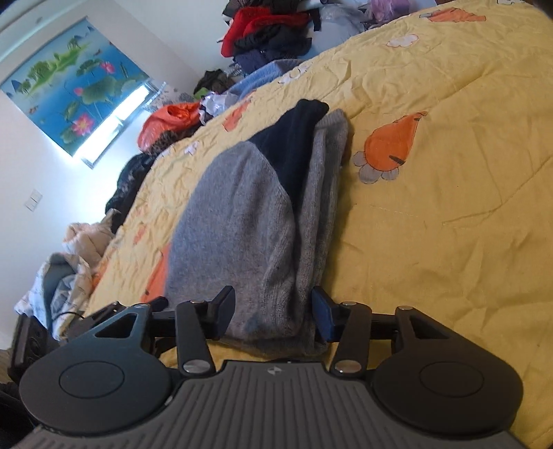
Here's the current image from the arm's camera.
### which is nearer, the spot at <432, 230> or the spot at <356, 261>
The spot at <432, 230> is closer.

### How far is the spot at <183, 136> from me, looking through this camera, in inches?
About 39.6 in from the camera.

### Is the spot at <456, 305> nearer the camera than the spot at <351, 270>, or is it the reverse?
The spot at <456, 305> sits closer.

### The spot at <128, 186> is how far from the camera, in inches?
I'd estimate 41.1 in.

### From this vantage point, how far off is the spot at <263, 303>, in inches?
5.5 in from the camera.

